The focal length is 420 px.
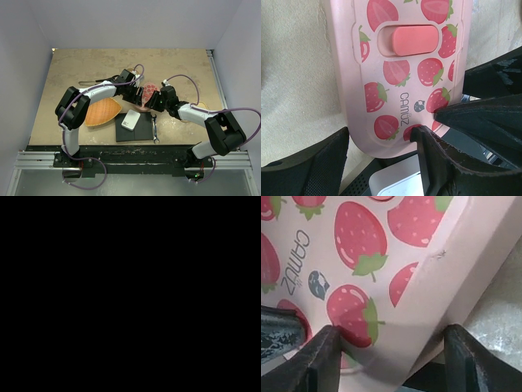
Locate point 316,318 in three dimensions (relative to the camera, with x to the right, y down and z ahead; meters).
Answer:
(-0.028, 0.009, 0.156)

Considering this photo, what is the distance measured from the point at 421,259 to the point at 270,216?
2.68 inches

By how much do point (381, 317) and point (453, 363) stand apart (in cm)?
2.7

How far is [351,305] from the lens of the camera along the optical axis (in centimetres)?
14.3

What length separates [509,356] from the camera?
17.0 cm

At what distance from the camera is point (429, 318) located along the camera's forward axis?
12.6 centimetres

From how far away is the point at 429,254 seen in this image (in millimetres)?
119

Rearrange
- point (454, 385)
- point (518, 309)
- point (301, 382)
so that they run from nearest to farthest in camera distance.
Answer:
point (301, 382) < point (454, 385) < point (518, 309)

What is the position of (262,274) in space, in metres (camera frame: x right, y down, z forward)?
(-0.052, -0.008, 0.169)

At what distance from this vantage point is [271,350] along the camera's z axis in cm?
15.3

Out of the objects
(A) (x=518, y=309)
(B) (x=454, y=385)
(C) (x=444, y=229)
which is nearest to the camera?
(C) (x=444, y=229)

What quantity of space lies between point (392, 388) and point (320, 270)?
0.048m

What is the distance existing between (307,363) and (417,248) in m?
0.044

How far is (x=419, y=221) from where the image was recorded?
118mm

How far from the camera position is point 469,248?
0.368 ft

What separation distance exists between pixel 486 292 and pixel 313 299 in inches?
2.69

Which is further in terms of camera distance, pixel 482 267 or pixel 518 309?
pixel 518 309

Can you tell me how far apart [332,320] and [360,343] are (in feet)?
0.047

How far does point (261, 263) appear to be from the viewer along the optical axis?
0.168 meters

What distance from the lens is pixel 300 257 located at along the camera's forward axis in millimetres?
152

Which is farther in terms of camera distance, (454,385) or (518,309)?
(518,309)

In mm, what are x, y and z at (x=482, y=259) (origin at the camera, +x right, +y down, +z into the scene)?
(25, -10, 114)

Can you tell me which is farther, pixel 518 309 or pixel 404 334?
pixel 518 309
